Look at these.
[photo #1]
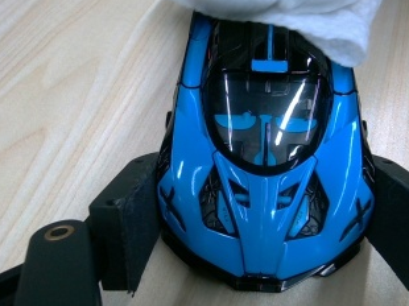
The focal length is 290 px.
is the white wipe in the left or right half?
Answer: right
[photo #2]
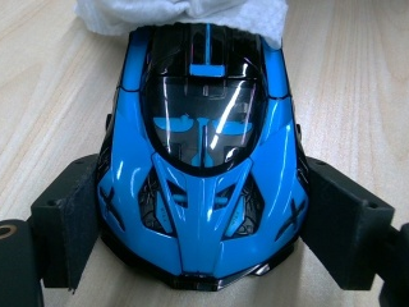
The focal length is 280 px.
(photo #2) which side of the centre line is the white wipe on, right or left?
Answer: left
